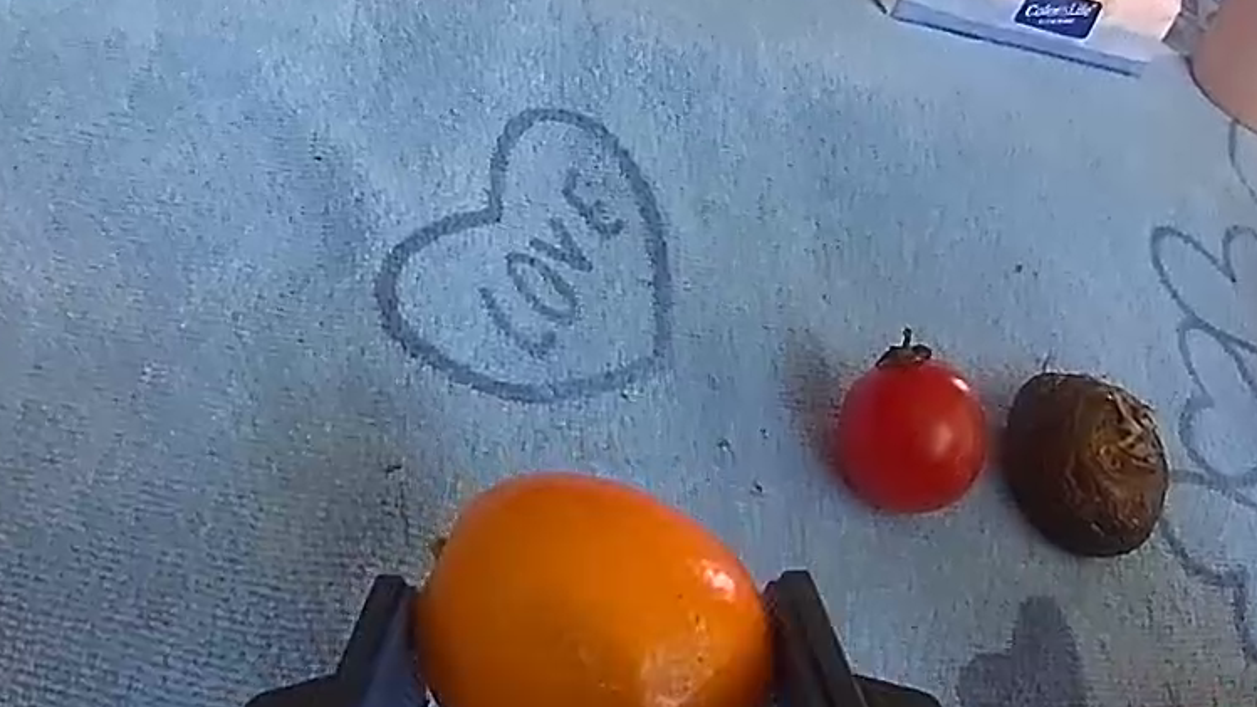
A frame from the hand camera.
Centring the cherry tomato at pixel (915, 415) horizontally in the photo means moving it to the left.
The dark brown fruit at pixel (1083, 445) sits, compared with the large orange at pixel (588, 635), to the right in the photo.
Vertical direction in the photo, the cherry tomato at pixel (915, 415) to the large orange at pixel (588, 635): down.
